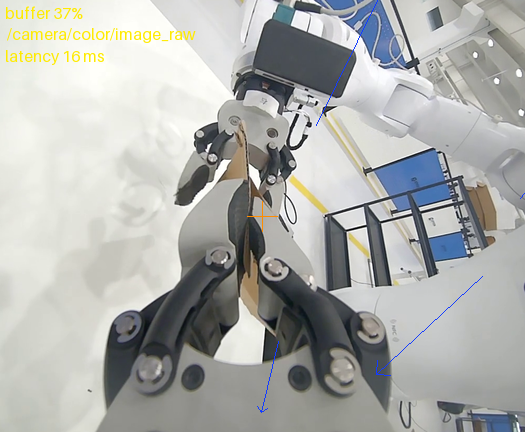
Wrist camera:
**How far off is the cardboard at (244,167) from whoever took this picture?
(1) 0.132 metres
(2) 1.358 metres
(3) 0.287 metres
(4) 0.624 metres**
1

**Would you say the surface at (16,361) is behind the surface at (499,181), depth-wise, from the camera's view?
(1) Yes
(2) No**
2

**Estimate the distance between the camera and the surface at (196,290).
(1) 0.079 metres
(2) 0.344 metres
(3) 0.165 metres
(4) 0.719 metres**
1

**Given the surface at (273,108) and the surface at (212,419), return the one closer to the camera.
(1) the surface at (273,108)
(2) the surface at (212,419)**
2

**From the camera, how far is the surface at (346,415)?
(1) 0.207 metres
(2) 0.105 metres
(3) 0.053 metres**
3

